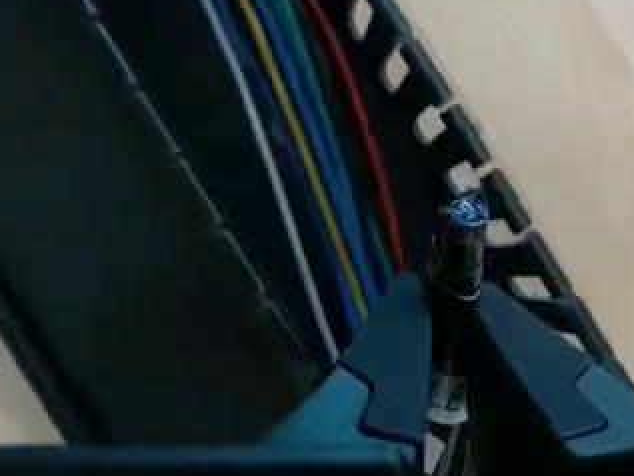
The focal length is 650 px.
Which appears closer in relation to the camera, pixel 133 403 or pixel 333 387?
pixel 333 387

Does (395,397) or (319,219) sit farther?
(319,219)

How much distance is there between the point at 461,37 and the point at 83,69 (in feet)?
0.30

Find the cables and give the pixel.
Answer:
(271, 109)

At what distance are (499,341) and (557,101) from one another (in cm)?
10.3

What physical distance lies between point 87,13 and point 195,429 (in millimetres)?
99

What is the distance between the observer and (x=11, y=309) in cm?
15.4

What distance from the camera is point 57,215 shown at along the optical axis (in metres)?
0.15

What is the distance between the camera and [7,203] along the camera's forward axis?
0.15m

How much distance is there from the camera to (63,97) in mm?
156

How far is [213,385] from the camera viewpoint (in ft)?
0.51

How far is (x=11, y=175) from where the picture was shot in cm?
15.5

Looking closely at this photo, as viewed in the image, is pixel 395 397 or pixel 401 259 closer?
pixel 395 397

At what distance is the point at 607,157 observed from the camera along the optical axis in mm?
160

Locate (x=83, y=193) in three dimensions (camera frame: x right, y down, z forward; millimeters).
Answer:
(-53, -10, 156)

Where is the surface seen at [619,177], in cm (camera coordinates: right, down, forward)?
(7.9, -1.6, 16.0)

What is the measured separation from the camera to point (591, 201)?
0.16 meters

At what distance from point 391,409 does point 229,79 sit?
0.362ft
